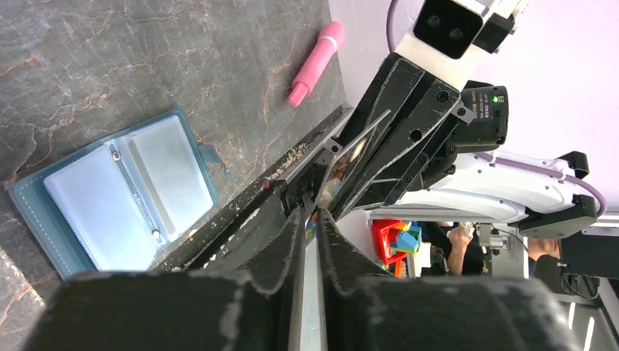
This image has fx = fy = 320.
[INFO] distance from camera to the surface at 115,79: 241 mm
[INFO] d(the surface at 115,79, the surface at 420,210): 660 mm
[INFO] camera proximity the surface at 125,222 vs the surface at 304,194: the surface at 125,222
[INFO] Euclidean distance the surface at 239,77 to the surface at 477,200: 363 mm
